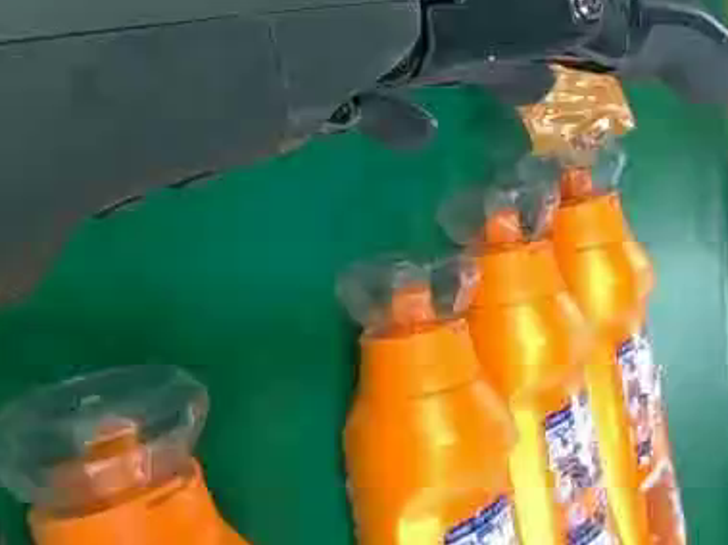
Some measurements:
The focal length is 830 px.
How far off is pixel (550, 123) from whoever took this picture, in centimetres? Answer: 45.2cm.
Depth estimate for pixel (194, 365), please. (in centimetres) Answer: 33.0cm.
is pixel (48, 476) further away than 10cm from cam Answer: Yes.
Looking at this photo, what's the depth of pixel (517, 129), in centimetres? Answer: 49.6cm.
